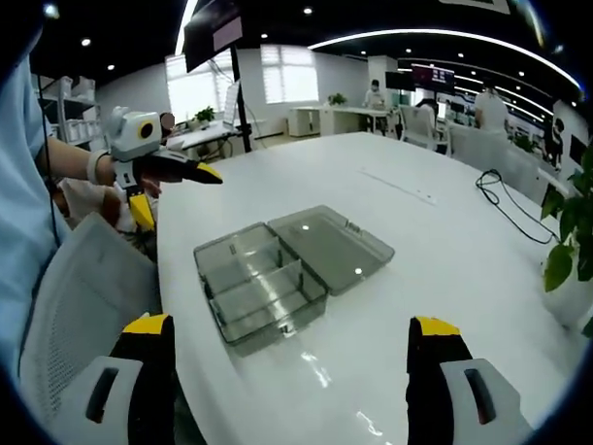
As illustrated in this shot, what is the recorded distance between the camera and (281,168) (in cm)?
64.3

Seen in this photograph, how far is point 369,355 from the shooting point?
6.81 inches

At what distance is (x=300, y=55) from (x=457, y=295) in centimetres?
593.8

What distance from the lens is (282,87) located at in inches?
171.86

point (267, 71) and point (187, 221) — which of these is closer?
point (187, 221)

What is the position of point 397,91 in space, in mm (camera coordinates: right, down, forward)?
(1875, -2424, 2898)

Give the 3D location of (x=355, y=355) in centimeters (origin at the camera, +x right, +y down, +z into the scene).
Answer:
(6.3, 13.7, 17.5)

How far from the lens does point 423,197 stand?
1.440 ft

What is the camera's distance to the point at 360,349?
180 mm

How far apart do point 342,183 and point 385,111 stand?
12.442 feet

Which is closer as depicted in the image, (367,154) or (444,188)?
(444,188)

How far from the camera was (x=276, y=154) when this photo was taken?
804 millimetres

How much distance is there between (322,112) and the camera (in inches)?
145.24

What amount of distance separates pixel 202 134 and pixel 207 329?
3.495ft

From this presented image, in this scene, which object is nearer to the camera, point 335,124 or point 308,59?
point 335,124

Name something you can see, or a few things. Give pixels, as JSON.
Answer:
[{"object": "box", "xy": [256, 283]}]

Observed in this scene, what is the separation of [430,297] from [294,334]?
0.601 ft

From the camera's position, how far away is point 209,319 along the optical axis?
0.220 metres
